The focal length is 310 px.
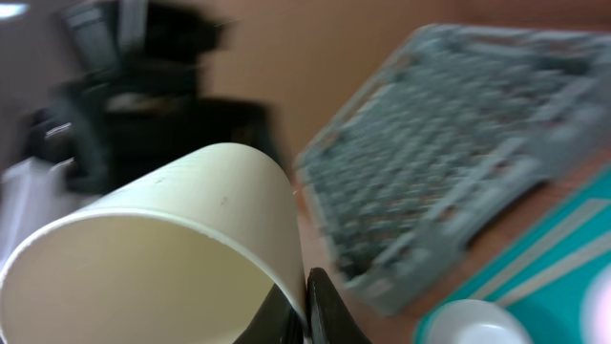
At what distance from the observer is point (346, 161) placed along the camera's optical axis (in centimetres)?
83.5

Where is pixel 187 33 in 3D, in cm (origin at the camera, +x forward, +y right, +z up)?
(20.2, -7.6, 9.0)

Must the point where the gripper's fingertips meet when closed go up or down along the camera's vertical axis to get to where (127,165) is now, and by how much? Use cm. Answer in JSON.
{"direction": "up", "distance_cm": 3.8}

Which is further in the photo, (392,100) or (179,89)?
(392,100)

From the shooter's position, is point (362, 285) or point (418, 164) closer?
point (362, 285)

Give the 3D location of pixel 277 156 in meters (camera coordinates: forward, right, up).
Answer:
(0.200, -0.016, 0.009)

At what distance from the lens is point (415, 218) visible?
55.9cm

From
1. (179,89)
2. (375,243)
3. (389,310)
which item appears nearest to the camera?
(179,89)

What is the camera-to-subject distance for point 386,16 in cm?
83.5

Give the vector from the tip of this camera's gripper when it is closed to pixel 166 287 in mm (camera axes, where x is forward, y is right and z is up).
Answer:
(24, -52, -10)

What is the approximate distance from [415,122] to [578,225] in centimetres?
38.5

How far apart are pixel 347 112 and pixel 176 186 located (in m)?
0.80

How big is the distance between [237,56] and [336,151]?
1.212 feet

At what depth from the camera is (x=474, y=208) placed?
434mm

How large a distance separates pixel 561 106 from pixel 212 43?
1.378 feet

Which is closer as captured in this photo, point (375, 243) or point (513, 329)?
point (513, 329)

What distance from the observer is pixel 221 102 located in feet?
0.73

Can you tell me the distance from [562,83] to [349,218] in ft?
1.44

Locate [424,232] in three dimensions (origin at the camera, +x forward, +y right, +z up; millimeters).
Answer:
(438, 172, -88)

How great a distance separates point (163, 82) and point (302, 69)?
695mm

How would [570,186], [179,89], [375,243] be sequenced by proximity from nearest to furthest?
[179,89], [570,186], [375,243]

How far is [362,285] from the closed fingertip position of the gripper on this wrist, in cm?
40.3

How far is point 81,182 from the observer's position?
0.18 meters

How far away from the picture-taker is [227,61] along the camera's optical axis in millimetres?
809

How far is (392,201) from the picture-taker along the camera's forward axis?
2.048 feet

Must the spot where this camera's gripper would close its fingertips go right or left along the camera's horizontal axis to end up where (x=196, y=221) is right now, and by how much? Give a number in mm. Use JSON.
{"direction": "left", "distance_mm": 22}

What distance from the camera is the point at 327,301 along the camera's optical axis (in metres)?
0.07
